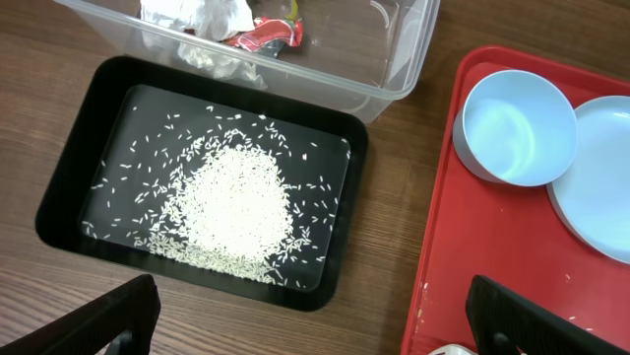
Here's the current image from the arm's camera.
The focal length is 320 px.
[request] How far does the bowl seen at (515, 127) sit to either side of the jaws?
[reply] 22.7cm right
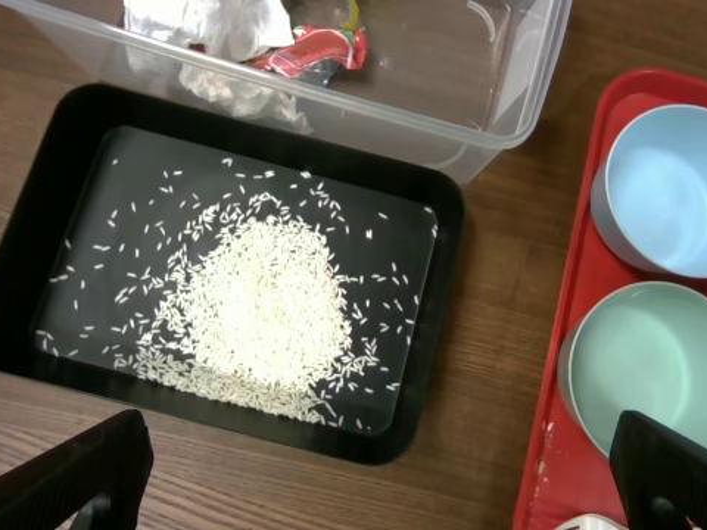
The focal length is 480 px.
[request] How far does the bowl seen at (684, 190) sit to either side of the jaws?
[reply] 22.7cm right
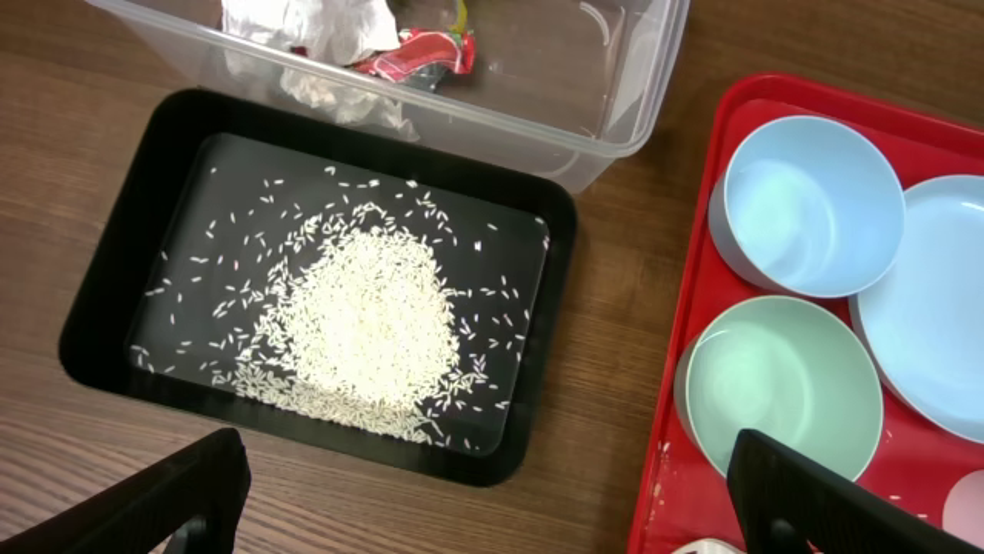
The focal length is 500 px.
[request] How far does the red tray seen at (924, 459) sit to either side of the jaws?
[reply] 29.4cm right
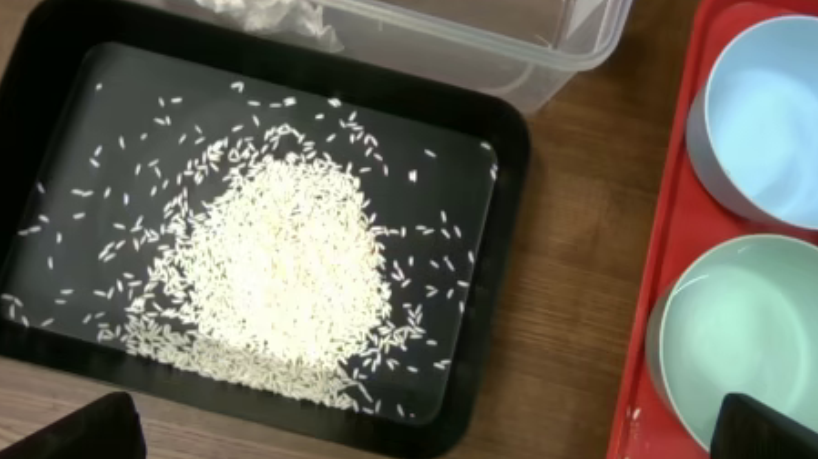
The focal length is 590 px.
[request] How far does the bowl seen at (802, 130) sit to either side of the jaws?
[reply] 22.7cm right
